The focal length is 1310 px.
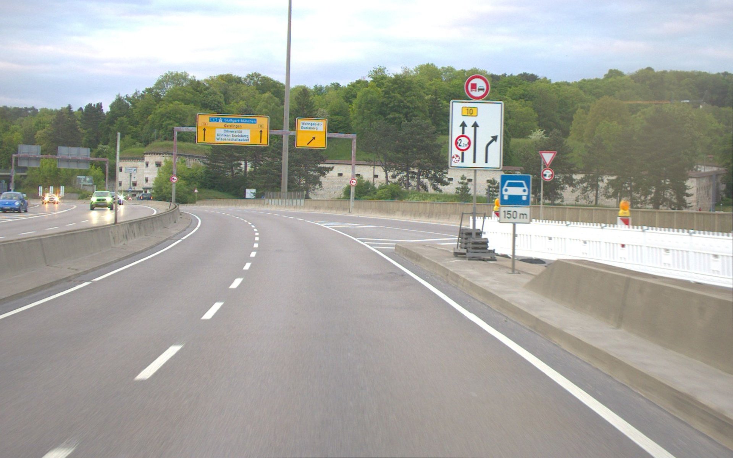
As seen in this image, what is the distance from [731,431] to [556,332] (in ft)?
22.4

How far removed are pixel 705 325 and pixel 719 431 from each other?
3.01 m

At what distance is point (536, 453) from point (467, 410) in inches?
71.2

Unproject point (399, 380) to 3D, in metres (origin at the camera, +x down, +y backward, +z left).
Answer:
(1.37, -11.57, -0.31)

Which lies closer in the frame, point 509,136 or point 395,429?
point 395,429

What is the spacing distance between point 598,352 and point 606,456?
466cm

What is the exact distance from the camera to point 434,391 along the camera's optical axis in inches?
430

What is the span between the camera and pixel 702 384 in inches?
391

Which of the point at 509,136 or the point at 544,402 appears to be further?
the point at 509,136

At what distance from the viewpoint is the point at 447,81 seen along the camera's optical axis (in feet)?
99.5

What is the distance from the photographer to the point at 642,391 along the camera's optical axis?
10840mm

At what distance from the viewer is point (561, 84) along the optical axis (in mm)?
30257

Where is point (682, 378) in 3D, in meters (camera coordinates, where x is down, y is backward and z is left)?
(1.20, -10.25, -2.49)

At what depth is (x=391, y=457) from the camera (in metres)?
8.00

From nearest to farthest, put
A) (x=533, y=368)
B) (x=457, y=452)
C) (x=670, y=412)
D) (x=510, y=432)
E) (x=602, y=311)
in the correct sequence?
(x=457, y=452) → (x=510, y=432) → (x=670, y=412) → (x=533, y=368) → (x=602, y=311)

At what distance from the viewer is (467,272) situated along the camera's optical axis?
81.9 feet

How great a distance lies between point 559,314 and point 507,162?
14670 millimetres

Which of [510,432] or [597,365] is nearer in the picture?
[510,432]

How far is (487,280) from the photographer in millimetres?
22484

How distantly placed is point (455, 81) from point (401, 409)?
69.0 ft

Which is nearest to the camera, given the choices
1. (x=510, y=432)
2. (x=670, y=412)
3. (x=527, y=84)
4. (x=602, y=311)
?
(x=510, y=432)

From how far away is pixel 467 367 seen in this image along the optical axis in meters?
12.5

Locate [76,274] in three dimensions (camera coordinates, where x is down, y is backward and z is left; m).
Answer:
(0.97, -25.59, 5.62)
